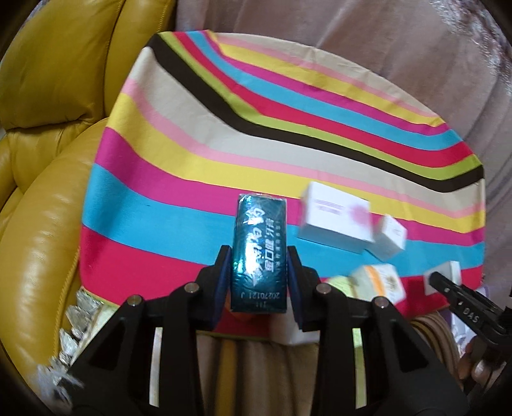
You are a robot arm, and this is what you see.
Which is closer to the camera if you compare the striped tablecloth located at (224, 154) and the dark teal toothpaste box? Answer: dark teal toothpaste box
